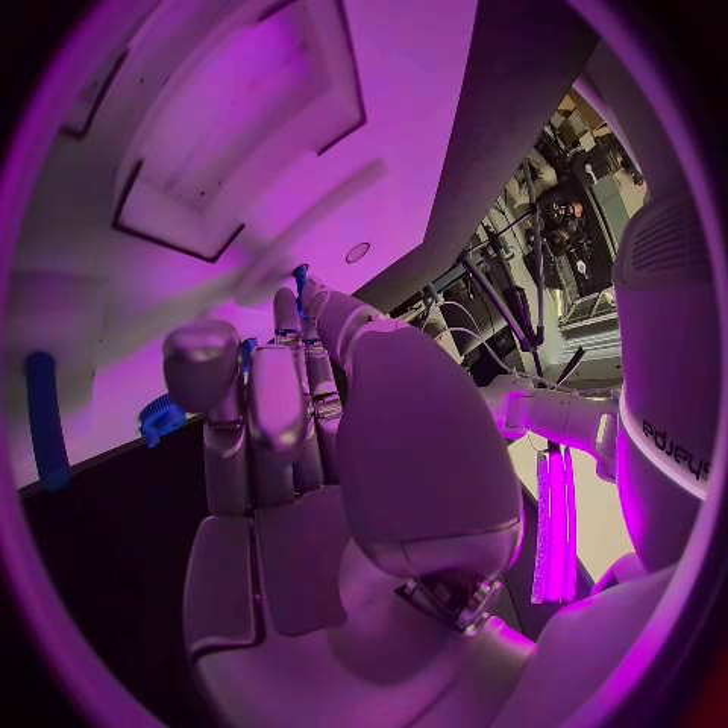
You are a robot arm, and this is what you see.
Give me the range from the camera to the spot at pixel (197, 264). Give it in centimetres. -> 7.7 cm
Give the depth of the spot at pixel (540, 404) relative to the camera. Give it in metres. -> 0.346 m
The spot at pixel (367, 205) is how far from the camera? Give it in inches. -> 4.6 in
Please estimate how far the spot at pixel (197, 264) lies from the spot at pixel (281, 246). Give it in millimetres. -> 46 mm
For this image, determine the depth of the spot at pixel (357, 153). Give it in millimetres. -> 78 mm
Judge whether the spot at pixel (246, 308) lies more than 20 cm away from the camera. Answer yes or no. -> no
